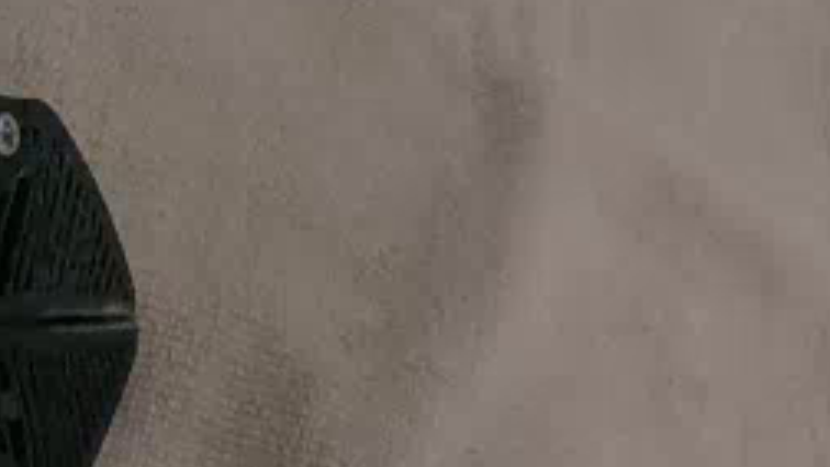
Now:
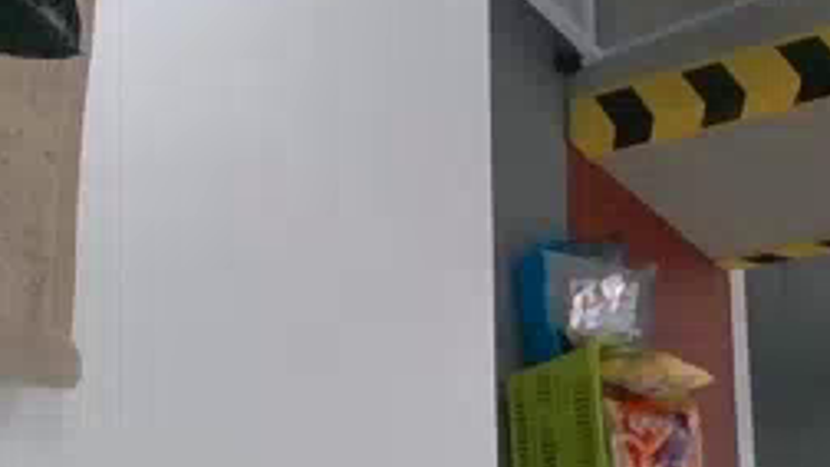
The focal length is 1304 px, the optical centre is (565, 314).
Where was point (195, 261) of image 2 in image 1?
out of view
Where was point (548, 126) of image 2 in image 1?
out of view
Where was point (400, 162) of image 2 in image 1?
out of view
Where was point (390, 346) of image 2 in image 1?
out of view
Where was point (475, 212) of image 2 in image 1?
out of view
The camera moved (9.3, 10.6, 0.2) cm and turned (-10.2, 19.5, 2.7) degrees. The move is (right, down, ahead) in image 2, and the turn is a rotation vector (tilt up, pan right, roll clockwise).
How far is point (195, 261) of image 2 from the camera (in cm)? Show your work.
In image 1: out of view, so can't triangulate
Depth by eye ≈ 40.3 cm
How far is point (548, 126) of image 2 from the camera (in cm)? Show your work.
In image 1: out of view, so can't triangulate
Depth by eye ≈ 247.7 cm
